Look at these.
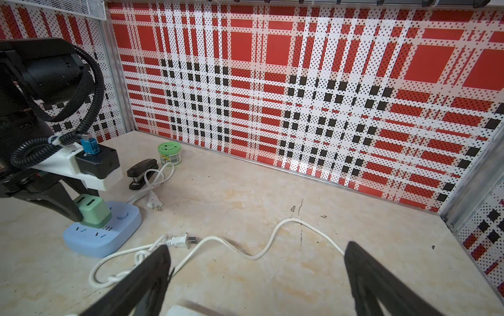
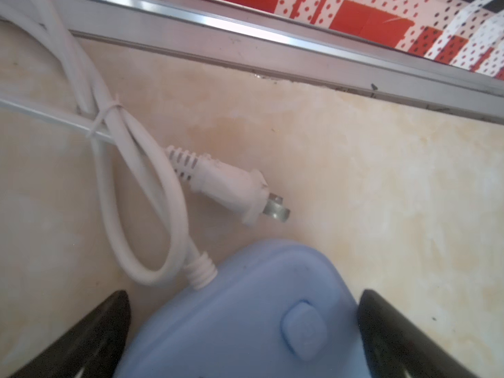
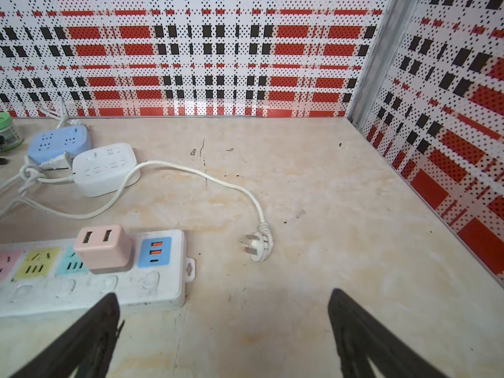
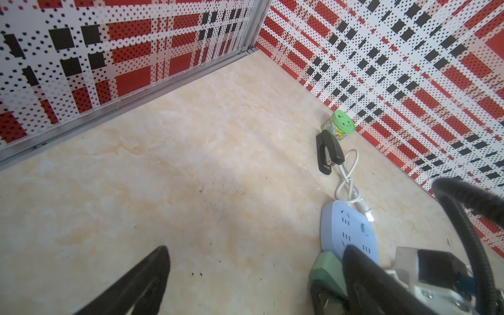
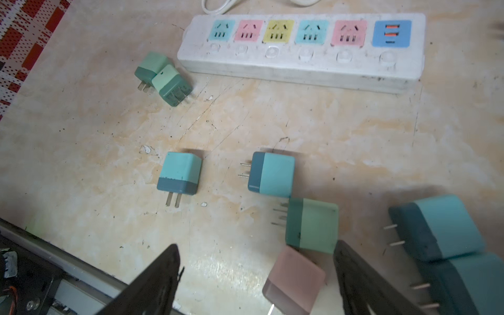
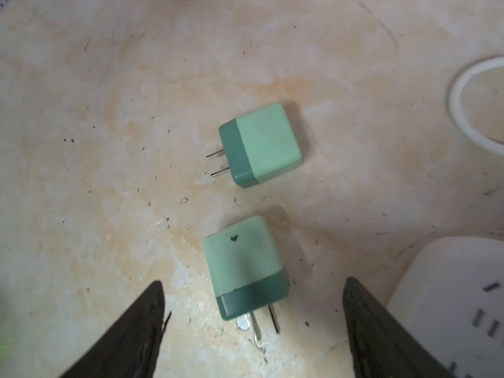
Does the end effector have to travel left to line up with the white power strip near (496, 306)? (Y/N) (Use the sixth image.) N
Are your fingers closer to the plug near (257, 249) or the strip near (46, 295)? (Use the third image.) The plug
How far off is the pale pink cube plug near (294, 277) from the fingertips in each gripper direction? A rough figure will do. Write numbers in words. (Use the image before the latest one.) Four centimetres to the right, seven centimetres down and three centimetres forward
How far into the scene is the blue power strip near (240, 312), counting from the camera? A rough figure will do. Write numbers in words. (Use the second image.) Eight centimetres
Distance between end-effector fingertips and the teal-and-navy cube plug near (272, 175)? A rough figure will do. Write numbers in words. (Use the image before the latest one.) Nine centimetres
